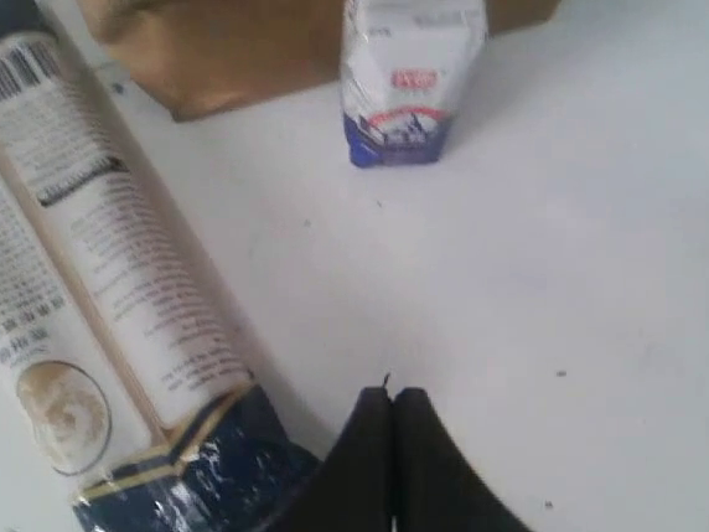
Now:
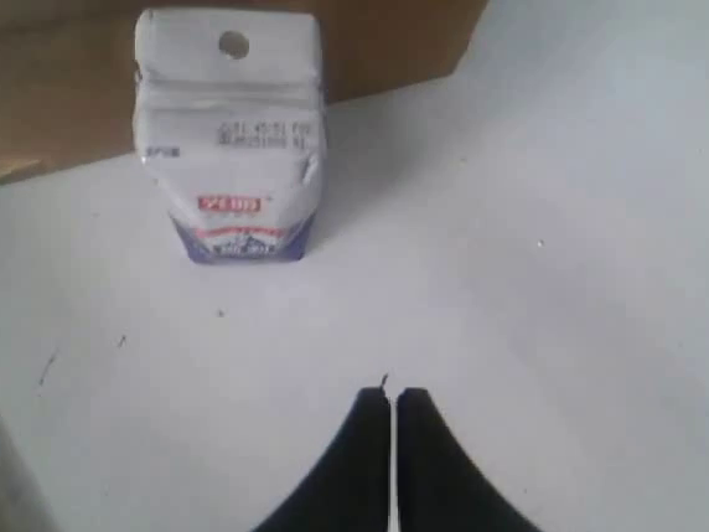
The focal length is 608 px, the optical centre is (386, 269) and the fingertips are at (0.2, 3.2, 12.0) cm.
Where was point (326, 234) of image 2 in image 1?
[459, 142]
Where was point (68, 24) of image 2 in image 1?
out of view
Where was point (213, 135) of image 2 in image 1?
[411, 16]
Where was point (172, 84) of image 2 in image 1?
out of view
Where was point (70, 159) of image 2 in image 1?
[264, 90]
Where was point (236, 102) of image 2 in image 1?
out of view
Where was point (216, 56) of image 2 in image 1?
out of view
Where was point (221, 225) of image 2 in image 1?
[399, 105]
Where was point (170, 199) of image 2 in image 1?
[361, 88]
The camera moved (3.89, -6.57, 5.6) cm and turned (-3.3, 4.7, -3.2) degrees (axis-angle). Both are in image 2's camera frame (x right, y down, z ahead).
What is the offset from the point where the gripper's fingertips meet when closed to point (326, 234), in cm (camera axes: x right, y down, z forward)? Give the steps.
In image 1: (459, 142)
Lens distortion: small
Corrected for the turn = (459, 142) rotated by (3.3, -4.7, 3.2) degrees = (417, 109)
Parallax in y = 109 - 234 = -125 px
Pixels from centre = 109 - 269 = -160 px
Depth = (focal length * move down - pixels from centre * move ahead) / parallax = (608 * (-6.57) - (-160) * 5.6) / (-125) = (-3994.56 - (-896)) / (-125) = -3098.56 / (-125) = 24.8 cm
Right of the camera = (x - centre x) * depth / focal length = (326 - 386) * 24.8 / 608 = -2.4 cm
Down from the camera = (y - centre y) * depth / focal length = (234 - 269) * 24.8 / 608 = -1.4 cm
From the fingertips = (right, down, depth) - fingertips = (-2.4, -1.4, 24.8) - (0.2, 3.2, 12.0) = (-2.6, -4.6, 12.8) cm
Between the fingers? no
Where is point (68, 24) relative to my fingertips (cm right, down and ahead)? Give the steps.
In image 1: out of view, so can't triangulate
Depth ~ 17.0 cm
Right of the camera = (x - centre x) * depth / focal length = (68 - 386) * 17.0 / 608 = -8.9 cm
Down from the camera = (y - centre y) * depth / focal length = (24 - 269) * 17.0 / 608 = -6.9 cm
From the fingertips = (right, down, depth) - fingertips = (-8.9, -6.9, 17.0) - (0.2, 3.2, 12.0) = (-9.1, -10.1, 5.0) cm
Between the fingers? no
